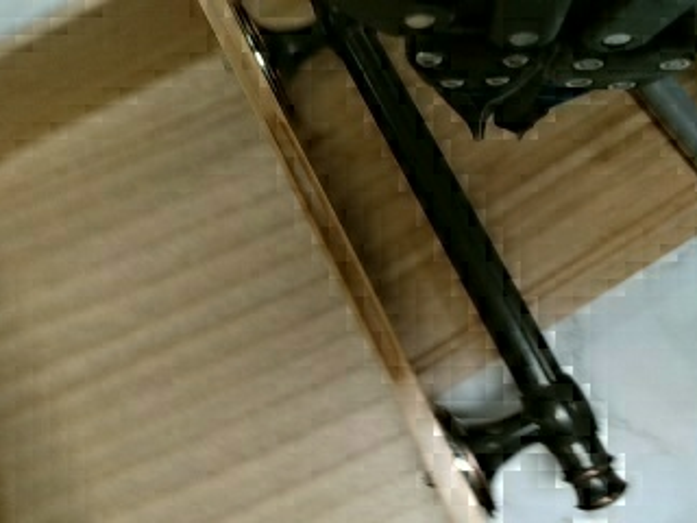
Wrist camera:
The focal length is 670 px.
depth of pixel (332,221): 0.310 m
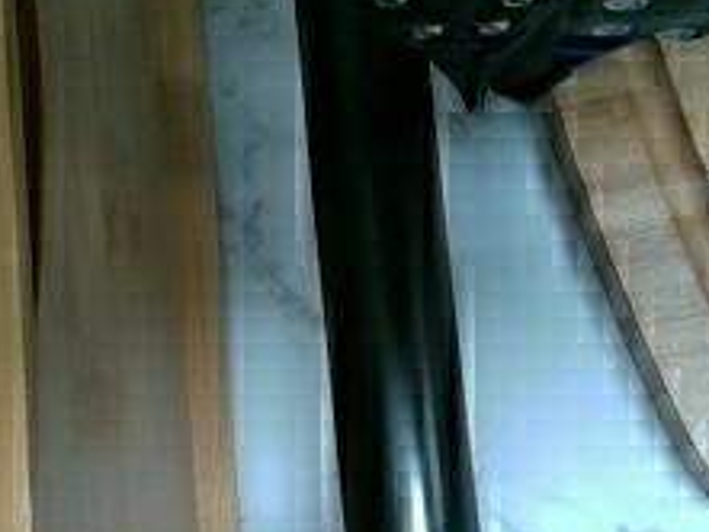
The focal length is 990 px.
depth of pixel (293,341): 0.223 m
